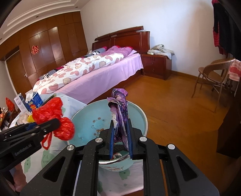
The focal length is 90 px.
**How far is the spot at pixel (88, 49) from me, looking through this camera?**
3.38 meters

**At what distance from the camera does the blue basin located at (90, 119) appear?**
0.33 meters

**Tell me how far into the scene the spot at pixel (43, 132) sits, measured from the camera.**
0.09 meters

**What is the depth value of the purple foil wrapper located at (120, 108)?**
0.12 meters

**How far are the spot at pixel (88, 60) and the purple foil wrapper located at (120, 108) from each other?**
1.63 meters

